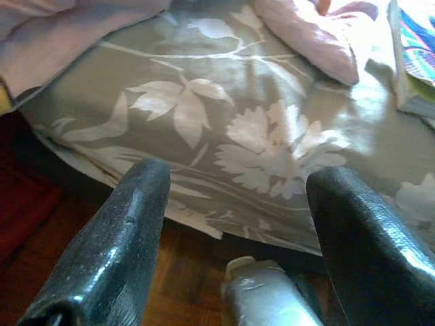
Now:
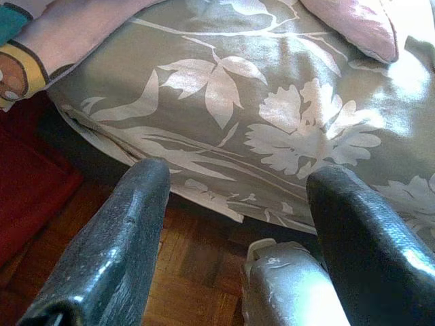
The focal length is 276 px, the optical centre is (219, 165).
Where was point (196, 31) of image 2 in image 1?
[164, 54]
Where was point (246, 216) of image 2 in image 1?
[225, 232]
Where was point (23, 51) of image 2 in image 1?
out of view
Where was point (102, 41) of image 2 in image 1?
[71, 63]
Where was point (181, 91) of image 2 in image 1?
[149, 112]
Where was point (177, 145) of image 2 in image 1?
hidden
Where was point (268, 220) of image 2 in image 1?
[247, 236]
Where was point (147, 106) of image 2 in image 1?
[118, 127]
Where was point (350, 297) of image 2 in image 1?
on the gripper
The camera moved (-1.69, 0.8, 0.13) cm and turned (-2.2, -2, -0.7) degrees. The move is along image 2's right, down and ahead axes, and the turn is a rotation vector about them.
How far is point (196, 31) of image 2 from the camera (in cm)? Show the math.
Match in image 1: (164, 54)
Lens distortion: small
Corrected for the turn = (164, 54) rotated by (2.2, 2, 0.7) degrees = (175, 42)
Shift in x = 175 - 196 = -21 px
Pixels from centre = 175 - 219 = -44 px
Depth = (focal length × move right - pixels from centre × move ahead) / shift = (276 × (-1.69) - (-44) × 0.13) / (-21) = (-466.44 - (-5.72)) / (-21) = -460.72 / (-21) = 21.9 cm
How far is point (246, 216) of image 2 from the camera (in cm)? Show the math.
Match in image 1: (225, 232)
Lens distortion: small
Corrected for the turn = (225, 232) rotated by (2.2, 2, 0.7) degrees = (234, 221)
Shift in x = 234 - 246 = -12 px
Pixels from centre = 234 - 219 = 15 px
Depth = (focal length × move right - pixels from centre × move ahead) / shift = (276 × (-1.69) - 15 × 0.13) / (-12) = (-466.44 - 1.95) / (-12) = -468.39 / (-12) = 39.0 cm
